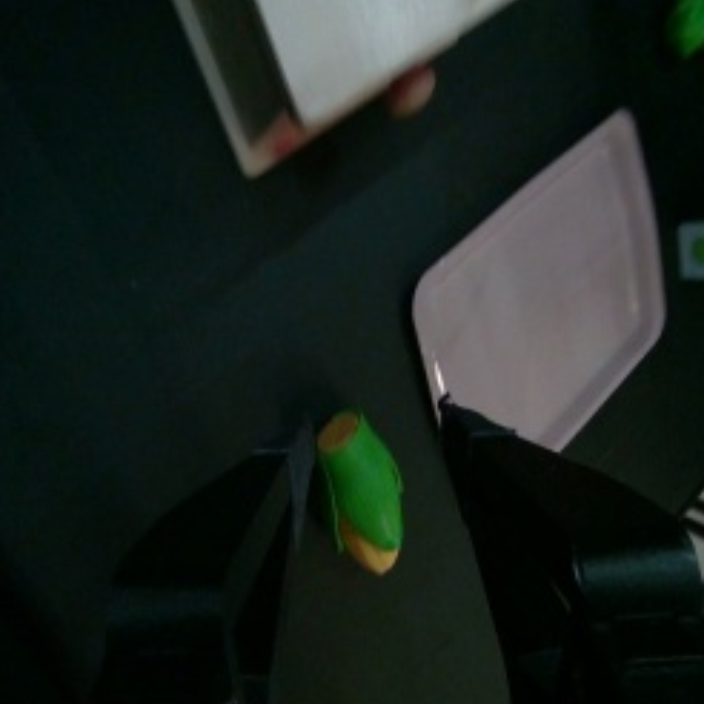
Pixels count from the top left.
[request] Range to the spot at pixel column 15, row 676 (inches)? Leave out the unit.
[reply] 7.8
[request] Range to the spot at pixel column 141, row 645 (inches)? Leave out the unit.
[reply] 2.7
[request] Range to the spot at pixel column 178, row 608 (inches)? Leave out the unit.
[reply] 2.7
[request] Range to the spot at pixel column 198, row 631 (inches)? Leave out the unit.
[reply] 2.7
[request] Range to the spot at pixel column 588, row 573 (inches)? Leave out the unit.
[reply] 2.8
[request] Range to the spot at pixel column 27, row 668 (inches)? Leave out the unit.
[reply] 7.8
